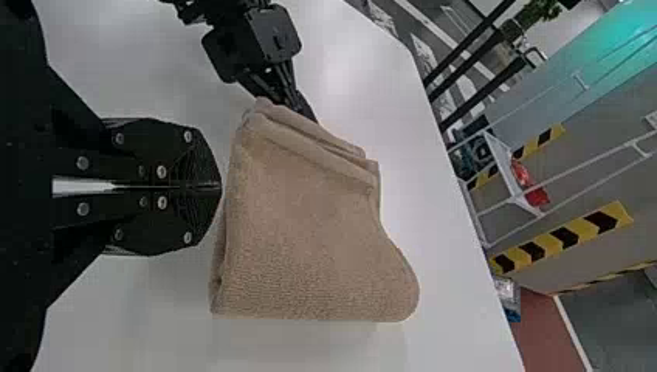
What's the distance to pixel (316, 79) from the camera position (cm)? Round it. Looks like 52 centimetres.
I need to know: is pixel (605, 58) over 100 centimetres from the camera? Yes.
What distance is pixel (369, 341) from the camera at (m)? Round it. That's 0.31 metres.
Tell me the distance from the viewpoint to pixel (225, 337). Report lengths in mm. The camera is 244 millimetres from pixel (225, 337).
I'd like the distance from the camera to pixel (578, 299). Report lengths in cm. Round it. Close to 297 centimetres.
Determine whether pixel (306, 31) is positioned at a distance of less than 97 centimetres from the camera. Yes.
